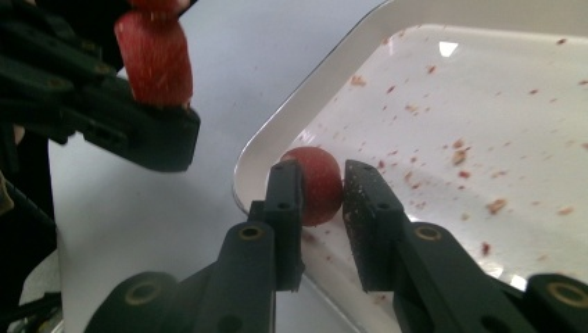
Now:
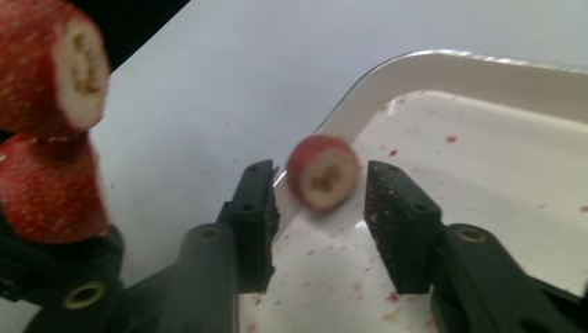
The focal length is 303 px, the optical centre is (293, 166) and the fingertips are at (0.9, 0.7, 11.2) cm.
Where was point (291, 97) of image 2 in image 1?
[310, 43]
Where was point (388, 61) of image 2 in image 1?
[389, 1]
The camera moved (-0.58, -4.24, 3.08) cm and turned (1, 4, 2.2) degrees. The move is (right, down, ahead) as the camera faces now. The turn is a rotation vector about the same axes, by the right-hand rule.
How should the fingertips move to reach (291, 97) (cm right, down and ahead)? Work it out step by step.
In image 1: (310, 43)
Lens distortion: small
Without the rotation = (310, 43) rotated by (-1, -4, -2.2) degrees = (284, 49)
Shift in y = 49 - 97 = -48 px
Pixels from centre = 49 - 166 = -117 px
Depth = (focal length · move down - pixels from centre · move ahead) / shift = (303 · (-4.24) - (-117) · 3.08) / (-48) = (-1284.72 - (-360.36)) / (-48) = -924.36 / (-48) = 19.3 cm
Right of the camera = (x - centre x) · depth / focal length = (291 - 293) · 19.3 / 303 = -0.1 cm
Down from the camera = (y - centre y) · depth / focal length = (97 - 166) · 19.3 / 303 = -4.4 cm
Offset = (right, down, depth) - fingertips = (-0.1, -4.4, 19.3) - (0.9, 0.7, 11.2) = (-1.0, -5.1, 8.1) cm
If I closed now, would that point be between the fingertips? no
